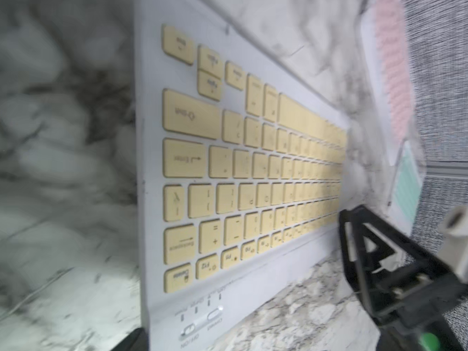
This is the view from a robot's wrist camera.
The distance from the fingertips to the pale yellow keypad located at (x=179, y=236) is 0.064 m.
